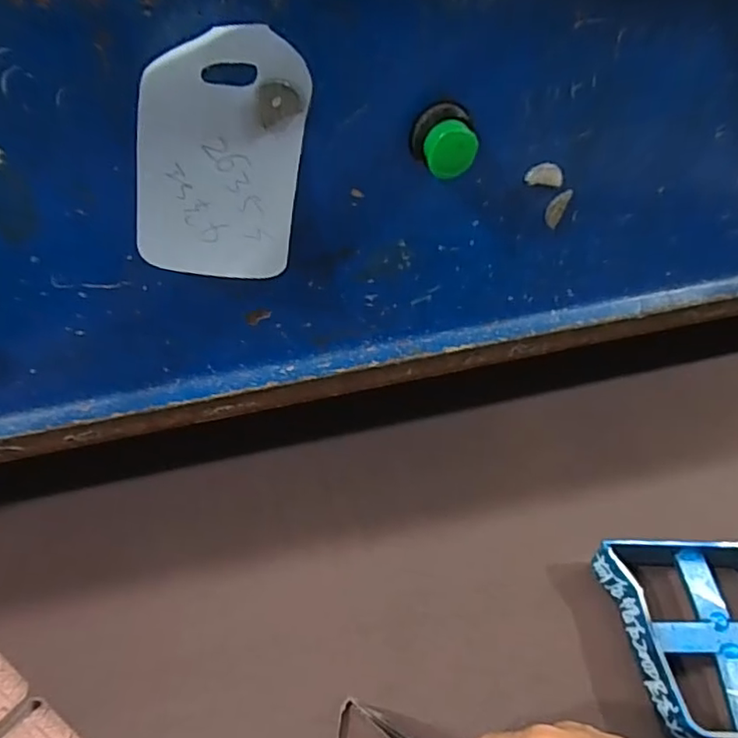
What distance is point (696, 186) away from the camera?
37.7 centimetres

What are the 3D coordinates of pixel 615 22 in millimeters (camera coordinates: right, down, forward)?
(112, -157, 291)

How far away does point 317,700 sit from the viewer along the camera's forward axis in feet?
1.158

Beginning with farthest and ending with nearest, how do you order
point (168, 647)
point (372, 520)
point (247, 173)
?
point (372, 520) > point (168, 647) > point (247, 173)

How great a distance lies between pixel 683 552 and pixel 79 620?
403 millimetres

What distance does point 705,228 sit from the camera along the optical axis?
0.410 meters

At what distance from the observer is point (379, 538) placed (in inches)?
16.69

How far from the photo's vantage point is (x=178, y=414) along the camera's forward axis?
0.377 meters

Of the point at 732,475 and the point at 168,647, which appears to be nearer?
the point at 168,647

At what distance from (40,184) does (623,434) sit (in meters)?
0.430

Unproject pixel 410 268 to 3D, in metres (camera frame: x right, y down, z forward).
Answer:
(0.024, -0.059, 0.361)

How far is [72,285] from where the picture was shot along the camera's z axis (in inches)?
12.12

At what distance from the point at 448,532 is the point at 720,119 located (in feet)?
0.983

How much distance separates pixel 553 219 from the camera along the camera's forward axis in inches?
14.16

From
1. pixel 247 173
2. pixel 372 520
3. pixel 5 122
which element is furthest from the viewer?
pixel 372 520

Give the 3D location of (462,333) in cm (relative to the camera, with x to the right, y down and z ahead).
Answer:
(6.3, -2.3, 41.1)

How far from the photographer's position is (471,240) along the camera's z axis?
35.8 centimetres

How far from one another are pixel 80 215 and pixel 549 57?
0.234 metres

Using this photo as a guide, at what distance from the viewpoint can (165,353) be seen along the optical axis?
354 mm

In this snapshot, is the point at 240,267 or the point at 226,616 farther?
the point at 226,616

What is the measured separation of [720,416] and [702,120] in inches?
10.31

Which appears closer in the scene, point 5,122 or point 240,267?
point 5,122

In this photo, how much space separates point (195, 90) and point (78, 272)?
4.47 inches
